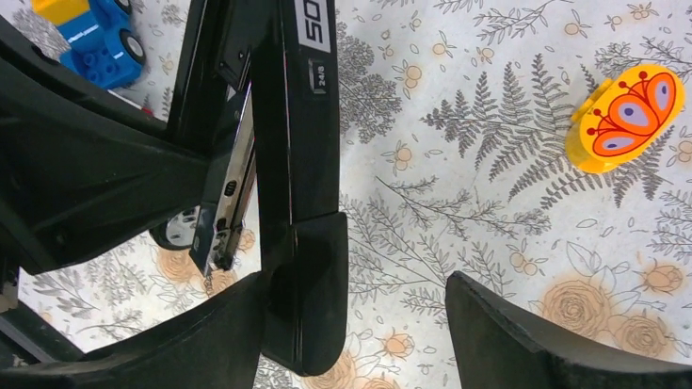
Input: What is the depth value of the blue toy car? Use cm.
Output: 32 centimeters.
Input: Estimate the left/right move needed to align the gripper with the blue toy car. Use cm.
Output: Left 20 centimeters.
